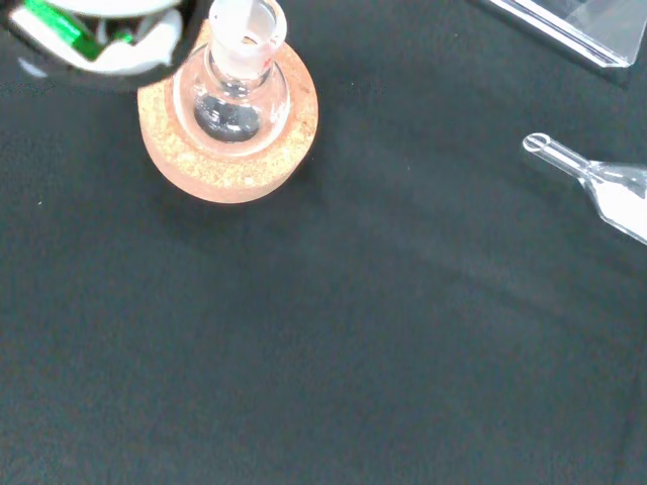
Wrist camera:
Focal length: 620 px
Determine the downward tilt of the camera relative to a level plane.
~72°.
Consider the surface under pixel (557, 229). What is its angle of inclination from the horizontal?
~0°.
